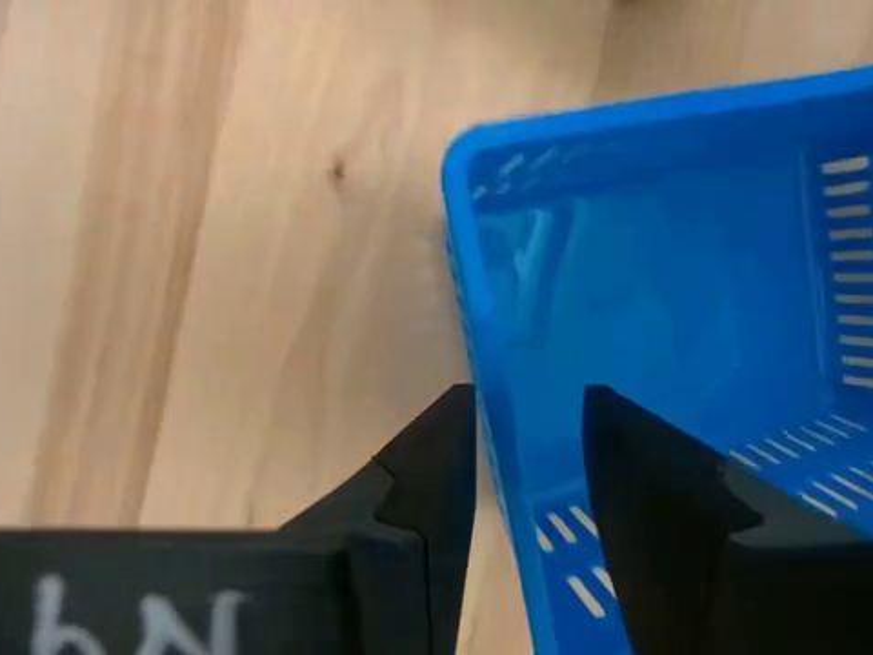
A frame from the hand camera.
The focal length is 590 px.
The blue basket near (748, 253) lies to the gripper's right.
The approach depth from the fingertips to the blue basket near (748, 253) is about 9.2 cm.
